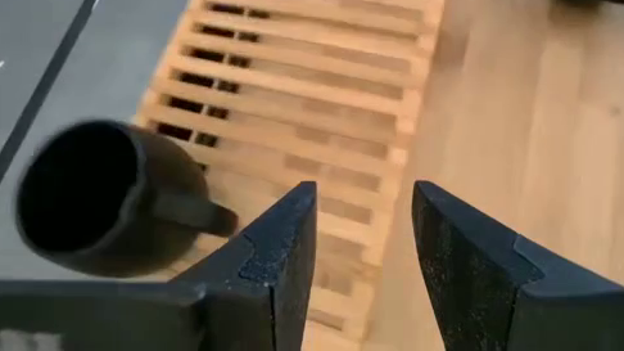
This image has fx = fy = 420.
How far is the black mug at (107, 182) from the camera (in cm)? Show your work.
Physical size: about 10.9 cm
Edge pixels: (78, 122), (151, 271)
Size in the image = sqrt((151 - 78)^2 + (271 - 122)^2) = 166 px
Distance from the camera = focal length * physical size / size in the image = 420 * 10.9 / 166 = 27.6 cm
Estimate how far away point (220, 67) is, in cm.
39.8
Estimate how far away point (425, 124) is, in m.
0.525
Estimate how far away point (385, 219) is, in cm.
32.5
